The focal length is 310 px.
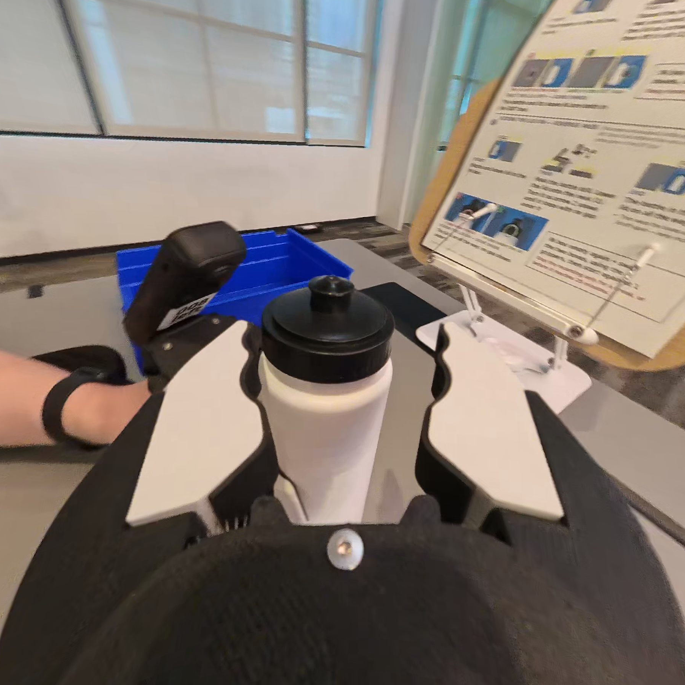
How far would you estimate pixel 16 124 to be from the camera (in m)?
1.858

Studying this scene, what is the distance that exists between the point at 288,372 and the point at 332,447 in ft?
0.154

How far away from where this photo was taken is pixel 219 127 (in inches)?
95.42

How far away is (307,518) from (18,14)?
2964 millimetres

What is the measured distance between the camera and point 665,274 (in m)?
0.251

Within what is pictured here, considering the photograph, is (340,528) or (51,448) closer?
(340,528)

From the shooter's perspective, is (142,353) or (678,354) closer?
(142,353)

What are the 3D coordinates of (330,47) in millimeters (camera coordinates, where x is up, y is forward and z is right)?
(2518, 2543, -97)

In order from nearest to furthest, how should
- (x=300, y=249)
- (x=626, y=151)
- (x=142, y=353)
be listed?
(x=142, y=353), (x=626, y=151), (x=300, y=249)

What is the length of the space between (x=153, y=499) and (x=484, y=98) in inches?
20.08

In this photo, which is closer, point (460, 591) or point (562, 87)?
point (460, 591)

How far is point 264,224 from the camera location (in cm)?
294.8

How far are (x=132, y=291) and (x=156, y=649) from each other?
499 mm

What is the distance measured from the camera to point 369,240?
10.119 feet

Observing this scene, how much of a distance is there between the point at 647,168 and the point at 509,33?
490.4 centimetres

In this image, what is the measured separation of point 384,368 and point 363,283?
516mm

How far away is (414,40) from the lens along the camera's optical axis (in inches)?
102.50

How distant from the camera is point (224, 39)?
85.38 inches

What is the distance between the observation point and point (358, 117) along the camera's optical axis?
9.773 feet

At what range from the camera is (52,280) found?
202.0cm

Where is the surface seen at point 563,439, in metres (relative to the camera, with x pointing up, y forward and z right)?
(-0.023, 0.073, 0.054)

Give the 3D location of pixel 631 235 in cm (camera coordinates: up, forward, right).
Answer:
(9.8, 26.8, 26.1)

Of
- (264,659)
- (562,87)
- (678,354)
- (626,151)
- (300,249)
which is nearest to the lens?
(264,659)
